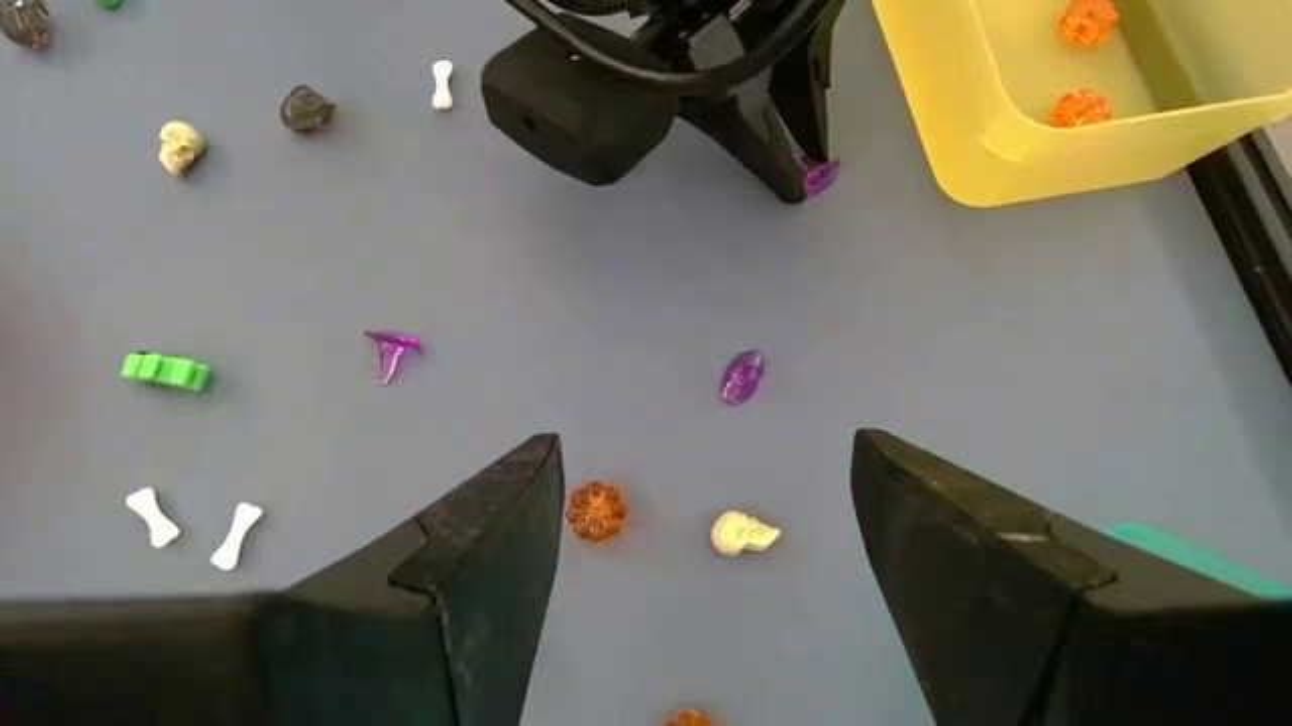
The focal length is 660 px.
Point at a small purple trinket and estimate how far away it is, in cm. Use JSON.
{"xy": [741, 376], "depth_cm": 26.7}
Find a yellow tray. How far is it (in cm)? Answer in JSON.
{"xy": [1192, 69], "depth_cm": 27.8}
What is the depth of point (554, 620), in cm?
24.5
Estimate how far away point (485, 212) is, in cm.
29.4
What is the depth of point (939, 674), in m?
0.081
